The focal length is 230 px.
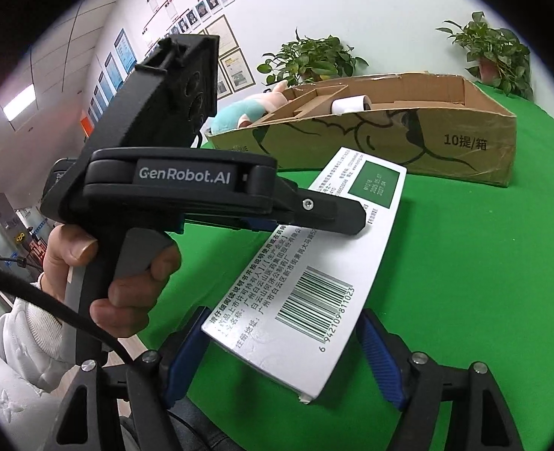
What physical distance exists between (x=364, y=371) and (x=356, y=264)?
0.061 metres

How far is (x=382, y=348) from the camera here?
3.02 inches

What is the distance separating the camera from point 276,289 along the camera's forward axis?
0.106 meters

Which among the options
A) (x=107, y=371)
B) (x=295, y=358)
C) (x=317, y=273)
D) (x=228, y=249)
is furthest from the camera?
(x=228, y=249)

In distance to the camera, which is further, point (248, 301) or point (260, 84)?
point (260, 84)

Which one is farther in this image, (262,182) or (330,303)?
(330,303)

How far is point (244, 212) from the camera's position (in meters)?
0.089

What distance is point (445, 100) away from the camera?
1.153 feet

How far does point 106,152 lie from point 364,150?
0.757 ft

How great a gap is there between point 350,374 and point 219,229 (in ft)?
0.674

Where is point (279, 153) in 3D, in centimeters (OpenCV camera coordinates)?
(0.2, -9.4, 29.1)

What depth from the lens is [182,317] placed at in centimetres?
17.6

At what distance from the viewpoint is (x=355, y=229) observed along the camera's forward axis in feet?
0.399

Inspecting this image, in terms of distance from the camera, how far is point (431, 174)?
20.0cm

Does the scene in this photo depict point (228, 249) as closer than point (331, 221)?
No

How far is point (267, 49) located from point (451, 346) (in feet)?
5.508

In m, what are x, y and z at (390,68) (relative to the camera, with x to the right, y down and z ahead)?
(0.593, -0.860, 0.917)

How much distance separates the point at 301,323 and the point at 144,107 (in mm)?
128

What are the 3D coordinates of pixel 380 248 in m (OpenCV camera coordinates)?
(0.056, 0.012, 0.117)

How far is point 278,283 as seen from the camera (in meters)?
0.108

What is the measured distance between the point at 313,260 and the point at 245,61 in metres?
1.748

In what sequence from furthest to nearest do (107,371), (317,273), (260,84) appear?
(260,84), (317,273), (107,371)

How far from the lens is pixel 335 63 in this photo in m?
0.935
